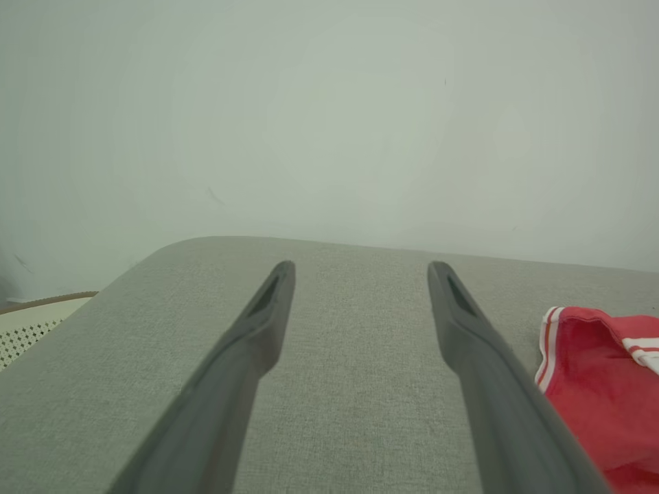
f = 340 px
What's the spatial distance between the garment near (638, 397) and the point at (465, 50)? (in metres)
0.508m
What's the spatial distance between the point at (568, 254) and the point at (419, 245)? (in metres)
0.292m
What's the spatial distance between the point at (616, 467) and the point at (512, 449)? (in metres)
0.204m
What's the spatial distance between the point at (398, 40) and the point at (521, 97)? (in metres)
0.216m
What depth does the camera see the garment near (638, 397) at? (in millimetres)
188mm
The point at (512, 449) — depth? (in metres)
0.055m
